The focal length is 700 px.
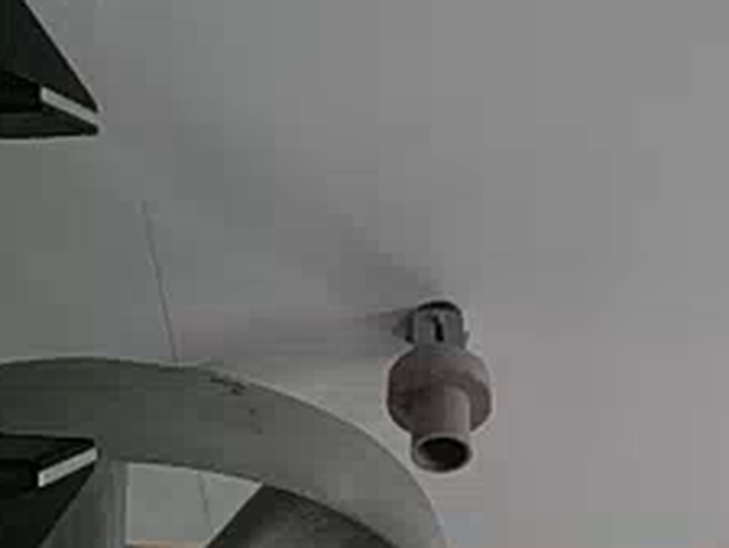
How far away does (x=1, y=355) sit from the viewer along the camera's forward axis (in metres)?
0.553

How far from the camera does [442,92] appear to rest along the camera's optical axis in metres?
0.423

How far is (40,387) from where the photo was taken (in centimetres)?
22.0

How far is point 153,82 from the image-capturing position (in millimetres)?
429

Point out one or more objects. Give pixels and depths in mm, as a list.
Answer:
- wheel [322, 452]: 246 mm
- peg [439, 390]: 434 mm

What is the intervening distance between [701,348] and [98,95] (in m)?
0.460

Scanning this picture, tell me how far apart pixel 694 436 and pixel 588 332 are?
0.509 ft

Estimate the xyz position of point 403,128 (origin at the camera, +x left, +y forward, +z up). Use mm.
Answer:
(-25, 436, 91)

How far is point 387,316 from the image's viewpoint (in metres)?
0.515

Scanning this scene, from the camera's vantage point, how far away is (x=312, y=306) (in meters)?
0.513

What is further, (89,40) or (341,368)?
(341,368)

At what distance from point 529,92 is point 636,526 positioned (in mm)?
444

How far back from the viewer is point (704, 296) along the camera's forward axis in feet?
1.626

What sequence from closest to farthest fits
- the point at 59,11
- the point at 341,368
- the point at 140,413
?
1. the point at 140,413
2. the point at 59,11
3. the point at 341,368

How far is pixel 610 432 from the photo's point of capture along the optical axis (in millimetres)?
577

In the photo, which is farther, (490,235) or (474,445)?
(474,445)

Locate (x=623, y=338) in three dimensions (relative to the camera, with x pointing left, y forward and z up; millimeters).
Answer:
(-196, 520, -49)

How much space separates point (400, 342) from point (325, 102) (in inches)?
7.51
